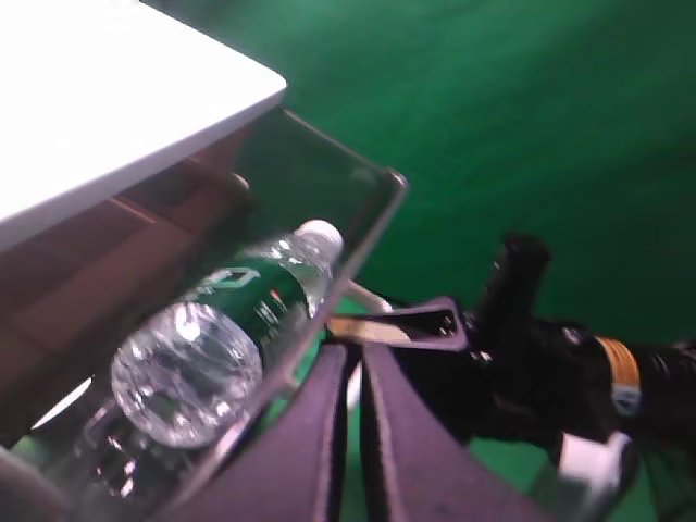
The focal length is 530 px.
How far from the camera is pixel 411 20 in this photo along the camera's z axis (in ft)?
1.74

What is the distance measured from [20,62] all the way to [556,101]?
17.98 inches

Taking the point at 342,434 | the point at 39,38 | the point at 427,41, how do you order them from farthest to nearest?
the point at 427,41
the point at 39,38
the point at 342,434

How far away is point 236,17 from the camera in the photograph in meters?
0.58

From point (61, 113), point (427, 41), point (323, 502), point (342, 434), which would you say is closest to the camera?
point (323, 502)

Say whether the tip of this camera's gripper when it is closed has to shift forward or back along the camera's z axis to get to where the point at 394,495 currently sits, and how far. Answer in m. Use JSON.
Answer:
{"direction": "back", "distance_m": 0.056}

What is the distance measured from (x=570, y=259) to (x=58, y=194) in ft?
1.81

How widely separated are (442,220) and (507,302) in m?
0.36

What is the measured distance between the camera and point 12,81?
284mm

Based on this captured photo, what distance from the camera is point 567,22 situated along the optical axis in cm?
49.7

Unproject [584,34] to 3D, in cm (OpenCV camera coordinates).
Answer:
(21.8, -19.3, 49.8)

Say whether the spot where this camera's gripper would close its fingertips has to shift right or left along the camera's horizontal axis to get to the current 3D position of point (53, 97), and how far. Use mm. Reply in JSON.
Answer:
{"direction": "left", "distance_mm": 159}

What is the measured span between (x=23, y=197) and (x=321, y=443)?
195 millimetres

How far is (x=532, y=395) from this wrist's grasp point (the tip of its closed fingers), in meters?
0.20

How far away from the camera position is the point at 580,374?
284 mm

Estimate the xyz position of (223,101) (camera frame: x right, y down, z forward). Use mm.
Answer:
(-84, -95, 362)

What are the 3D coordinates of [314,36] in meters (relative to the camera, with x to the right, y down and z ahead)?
(-0.035, -0.217, 0.563)

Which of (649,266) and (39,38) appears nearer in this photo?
(39,38)

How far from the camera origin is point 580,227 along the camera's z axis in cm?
60.2

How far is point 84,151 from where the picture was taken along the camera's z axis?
10.15 inches

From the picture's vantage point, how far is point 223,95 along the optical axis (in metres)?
0.37

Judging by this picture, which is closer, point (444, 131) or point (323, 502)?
point (323, 502)

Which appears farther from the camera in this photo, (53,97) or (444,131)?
(444,131)

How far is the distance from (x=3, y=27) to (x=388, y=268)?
19.00 inches

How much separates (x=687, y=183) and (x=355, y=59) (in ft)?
1.19

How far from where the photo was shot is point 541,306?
2.189 ft

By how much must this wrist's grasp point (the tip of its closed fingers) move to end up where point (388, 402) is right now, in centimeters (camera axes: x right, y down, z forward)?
(0.5, -0.5, -3.1)
